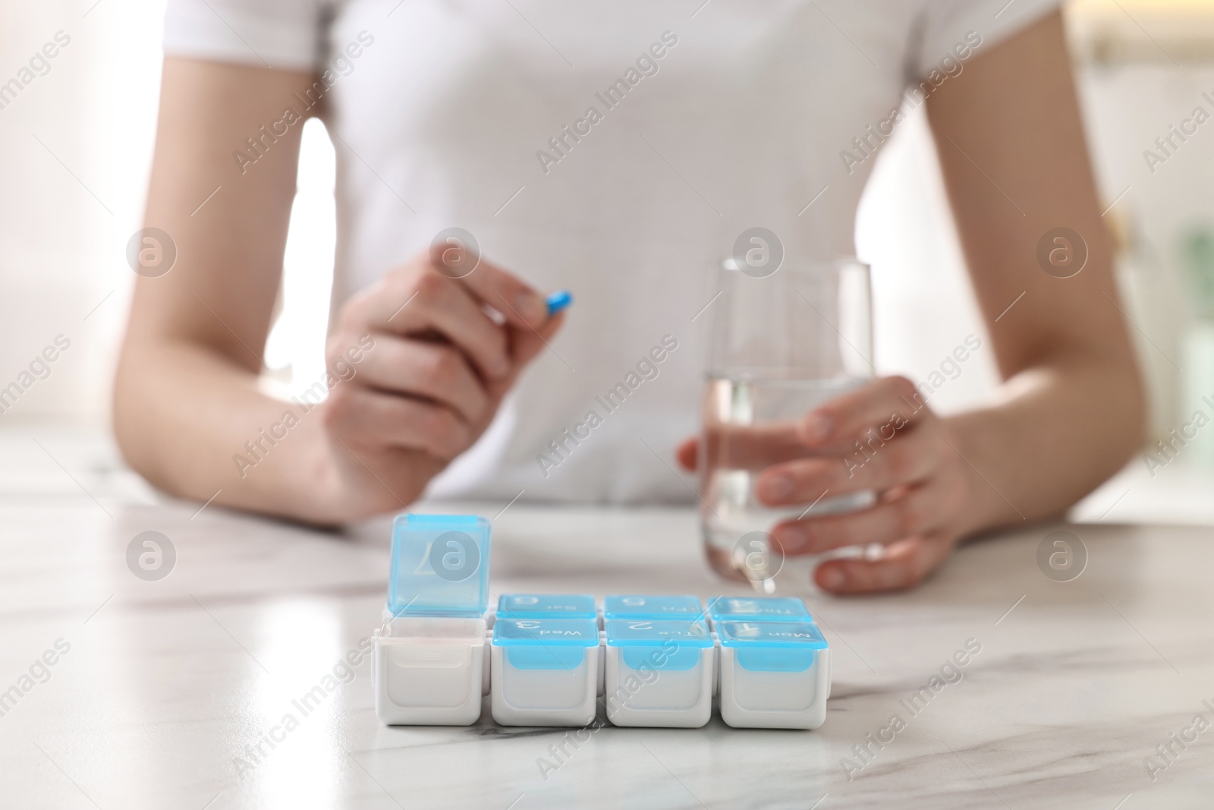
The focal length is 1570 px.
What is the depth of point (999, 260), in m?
0.90
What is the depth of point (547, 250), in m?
0.89
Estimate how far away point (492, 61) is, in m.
0.84
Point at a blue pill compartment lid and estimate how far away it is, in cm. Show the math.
Position in the image: (772, 644)
Endpoints: (718, 637), (825, 649)
Apparent span = sqrt((825 - 718)^2 + (649 - 637)^2) = 108 px
Actual span: about 3.0 cm
Distance = focal length * actual span / apparent span = 1570 * 3.0 / 108 = 43.6 cm
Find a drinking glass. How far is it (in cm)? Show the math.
Position in the image: (771, 396)
Endpoints: (730, 576), (807, 260)
Apparent span = sqrt((807 - 730)^2 + (576 - 260)^2) = 325 px
Actual span: about 12.5 cm
Distance = focal length * actual span / apparent span = 1570 * 12.5 / 325 = 60.4 cm
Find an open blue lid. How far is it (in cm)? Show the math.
Position in the image: (440, 566)
Endpoints: (410, 615), (469, 515)
Apparent span = sqrt((469 - 410)^2 + (615 - 515)^2) = 116 px
Actual span: about 3.3 cm
Distance = focal length * actual span / apparent span = 1570 * 3.3 / 116 = 44.7 cm
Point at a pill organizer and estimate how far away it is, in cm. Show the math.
Position in the image: (580, 646)
Endpoints: (384, 621), (828, 679)
Apparent span = sqrt((828 - 384)^2 + (679 - 621)^2) = 448 px
Actual span: about 12.6 cm
Distance = focal length * actual span / apparent span = 1570 * 12.6 / 448 = 44.2 cm
